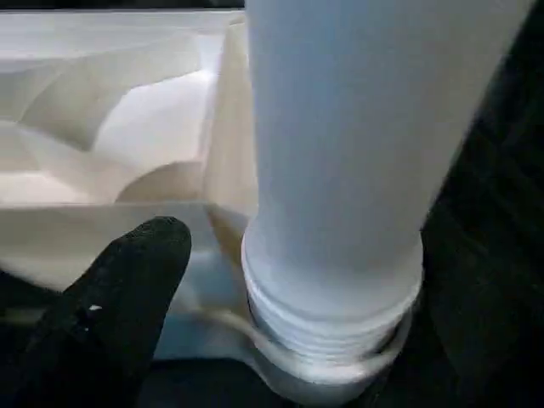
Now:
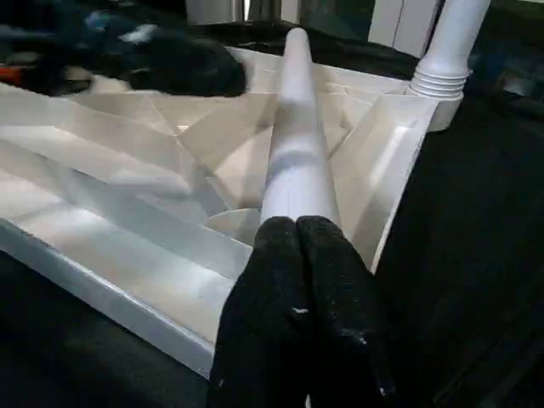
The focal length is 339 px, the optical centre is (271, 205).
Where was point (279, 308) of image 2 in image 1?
on the gripper
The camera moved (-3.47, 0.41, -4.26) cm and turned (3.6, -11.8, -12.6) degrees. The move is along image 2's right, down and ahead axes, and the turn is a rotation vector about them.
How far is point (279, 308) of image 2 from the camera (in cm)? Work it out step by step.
Same point in image 1: it moves with the camera, so can't triangulate
Depth: about 7.3 cm
